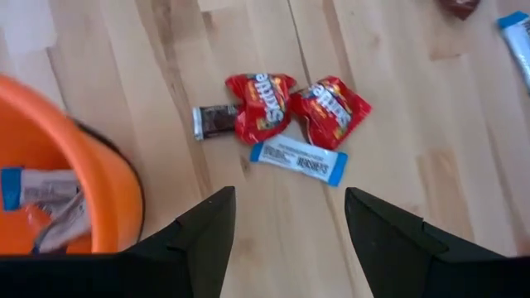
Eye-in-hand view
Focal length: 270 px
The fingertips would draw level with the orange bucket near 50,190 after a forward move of 3 in.
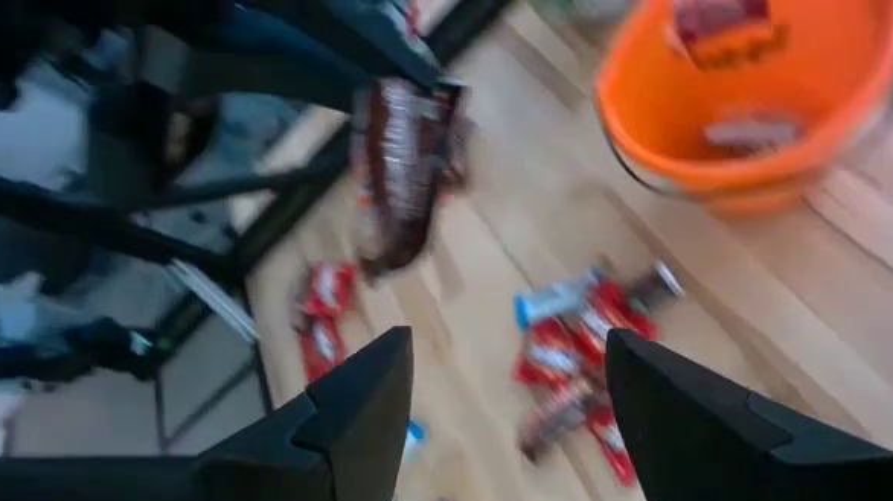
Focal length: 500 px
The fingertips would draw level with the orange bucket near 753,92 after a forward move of 13 in.
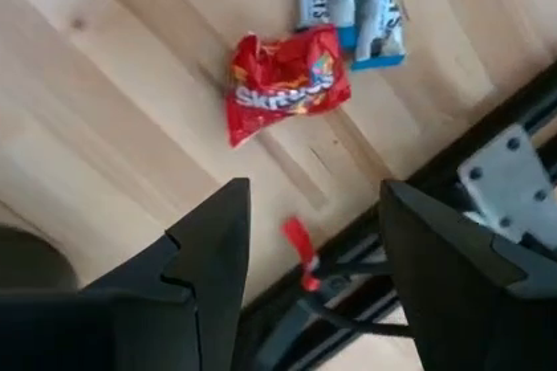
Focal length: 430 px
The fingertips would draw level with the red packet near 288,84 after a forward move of 5 in.
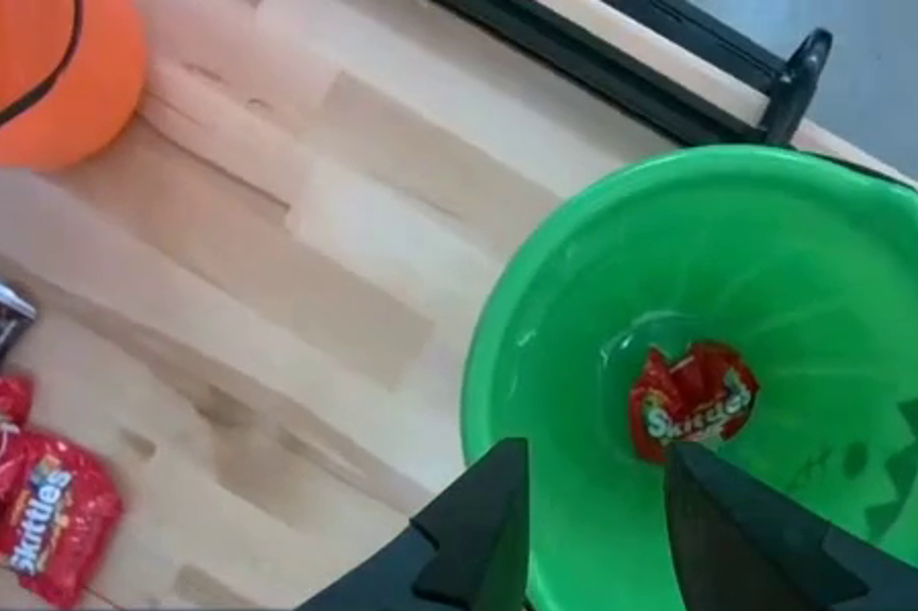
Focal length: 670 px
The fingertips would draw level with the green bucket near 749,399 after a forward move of 7 in.
